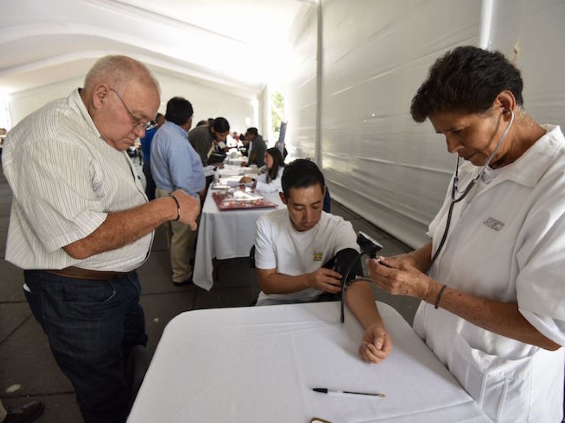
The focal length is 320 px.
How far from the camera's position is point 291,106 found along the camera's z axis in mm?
8802

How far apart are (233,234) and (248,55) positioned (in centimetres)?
968

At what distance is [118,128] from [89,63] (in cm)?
1743

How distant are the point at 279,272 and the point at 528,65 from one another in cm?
197

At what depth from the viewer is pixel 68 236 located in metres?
0.97

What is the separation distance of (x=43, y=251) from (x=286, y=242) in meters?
0.90

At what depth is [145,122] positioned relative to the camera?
1.20m

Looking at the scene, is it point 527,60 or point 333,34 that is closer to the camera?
point 527,60

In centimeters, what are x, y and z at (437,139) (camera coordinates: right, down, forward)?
(140, -65, 281)

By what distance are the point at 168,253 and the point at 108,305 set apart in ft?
8.72

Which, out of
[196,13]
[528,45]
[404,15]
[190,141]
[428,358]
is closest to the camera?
[428,358]

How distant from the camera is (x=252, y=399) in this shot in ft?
2.38

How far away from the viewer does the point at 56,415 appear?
5.41 ft

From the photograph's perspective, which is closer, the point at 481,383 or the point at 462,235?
the point at 481,383

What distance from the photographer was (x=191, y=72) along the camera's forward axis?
14989mm

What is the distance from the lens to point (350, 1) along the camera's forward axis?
4.37 meters

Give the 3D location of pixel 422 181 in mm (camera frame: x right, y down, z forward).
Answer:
(1386, -292, 3088)

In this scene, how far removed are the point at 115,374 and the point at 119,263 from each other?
0.45 meters

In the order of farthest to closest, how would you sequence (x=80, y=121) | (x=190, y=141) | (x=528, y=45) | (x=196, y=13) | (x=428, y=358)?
1. (x=196, y=13)
2. (x=190, y=141)
3. (x=528, y=45)
4. (x=80, y=121)
5. (x=428, y=358)

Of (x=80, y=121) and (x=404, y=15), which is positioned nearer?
(x=80, y=121)

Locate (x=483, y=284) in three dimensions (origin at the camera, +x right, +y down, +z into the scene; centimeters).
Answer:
(50, 18, 77)

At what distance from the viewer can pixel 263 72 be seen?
1202 cm

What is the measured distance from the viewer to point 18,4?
29.5 feet
